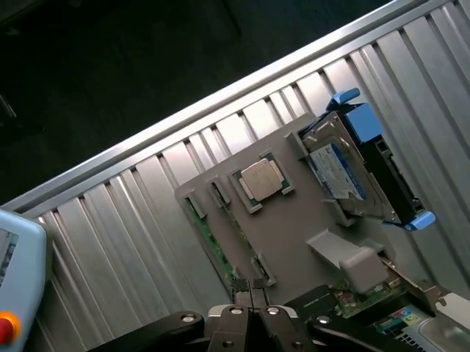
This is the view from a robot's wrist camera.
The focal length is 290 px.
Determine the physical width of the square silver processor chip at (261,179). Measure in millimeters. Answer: 50 mm.
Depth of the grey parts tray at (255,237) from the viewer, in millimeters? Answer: 367 mm.
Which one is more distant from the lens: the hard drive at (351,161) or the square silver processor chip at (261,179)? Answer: The square silver processor chip.
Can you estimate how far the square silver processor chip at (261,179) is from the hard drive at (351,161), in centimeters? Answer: 13 cm.
